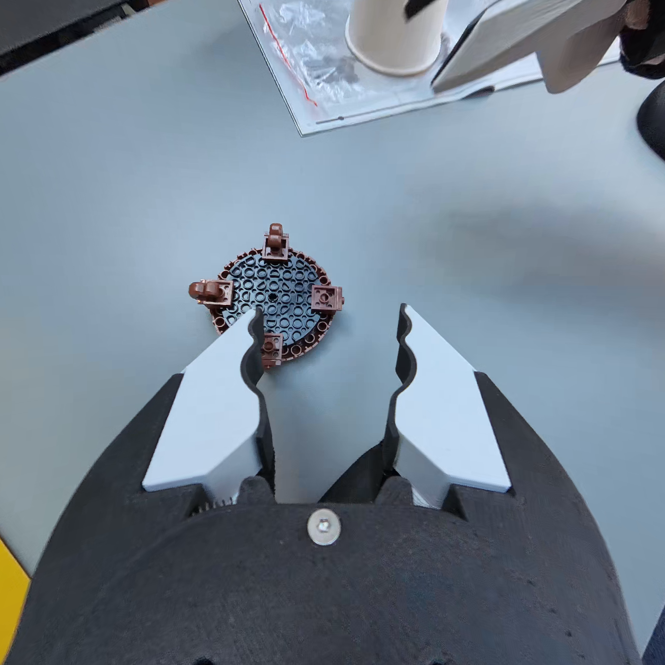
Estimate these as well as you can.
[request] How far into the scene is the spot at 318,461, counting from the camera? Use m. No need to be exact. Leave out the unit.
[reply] 0.17
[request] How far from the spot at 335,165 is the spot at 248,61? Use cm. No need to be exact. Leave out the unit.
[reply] 13
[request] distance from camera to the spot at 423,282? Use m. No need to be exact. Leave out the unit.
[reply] 0.21
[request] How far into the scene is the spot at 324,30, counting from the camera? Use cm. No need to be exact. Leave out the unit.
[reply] 26
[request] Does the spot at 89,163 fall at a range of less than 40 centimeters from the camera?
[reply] Yes.
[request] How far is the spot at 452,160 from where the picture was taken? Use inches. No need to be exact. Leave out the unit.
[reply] 9
